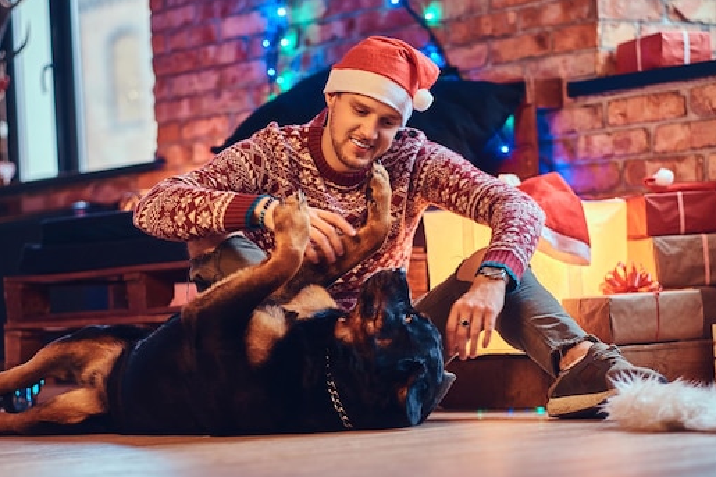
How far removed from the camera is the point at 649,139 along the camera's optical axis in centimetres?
399

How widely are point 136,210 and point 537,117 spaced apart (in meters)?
1.83

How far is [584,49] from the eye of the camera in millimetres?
4100

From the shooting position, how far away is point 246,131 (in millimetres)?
4332

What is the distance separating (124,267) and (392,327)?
2.05 m

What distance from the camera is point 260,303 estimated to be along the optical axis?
2.46 metres

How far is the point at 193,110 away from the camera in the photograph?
5403mm

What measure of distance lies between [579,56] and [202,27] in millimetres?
1851

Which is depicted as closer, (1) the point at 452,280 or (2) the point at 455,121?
(1) the point at 452,280

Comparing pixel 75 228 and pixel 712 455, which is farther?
pixel 75 228

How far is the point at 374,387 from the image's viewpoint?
96.9 inches

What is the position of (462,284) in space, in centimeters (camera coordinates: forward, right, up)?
(279, 22, -10)

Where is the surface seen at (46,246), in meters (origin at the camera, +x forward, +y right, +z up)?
(4.53, -1.08, -0.03)

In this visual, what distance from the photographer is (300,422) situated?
2.54m

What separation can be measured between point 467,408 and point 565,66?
4.48 feet

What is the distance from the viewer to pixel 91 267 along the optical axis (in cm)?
438

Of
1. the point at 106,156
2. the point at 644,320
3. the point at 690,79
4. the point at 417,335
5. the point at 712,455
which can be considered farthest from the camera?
the point at 106,156

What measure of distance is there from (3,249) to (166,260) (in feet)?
6.65

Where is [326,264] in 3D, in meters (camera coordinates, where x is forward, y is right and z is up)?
(2.62, -0.06, -0.05)

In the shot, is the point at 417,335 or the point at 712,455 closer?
the point at 712,455

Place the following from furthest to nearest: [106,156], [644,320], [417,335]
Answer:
[106,156] → [644,320] → [417,335]

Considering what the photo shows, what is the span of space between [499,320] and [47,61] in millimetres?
4499

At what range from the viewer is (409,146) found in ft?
9.39
